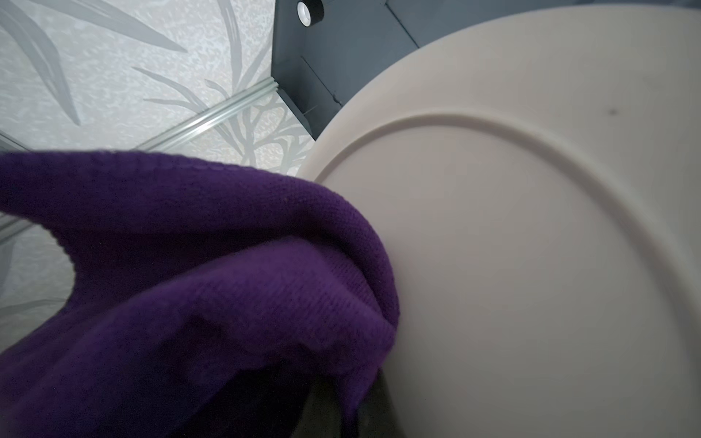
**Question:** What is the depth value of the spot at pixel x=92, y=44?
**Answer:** Approximately 39.2 centimetres.

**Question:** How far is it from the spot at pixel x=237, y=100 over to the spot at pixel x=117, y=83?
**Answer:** The distance is about 30.2 centimetres.

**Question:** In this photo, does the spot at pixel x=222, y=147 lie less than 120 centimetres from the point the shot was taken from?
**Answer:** Yes

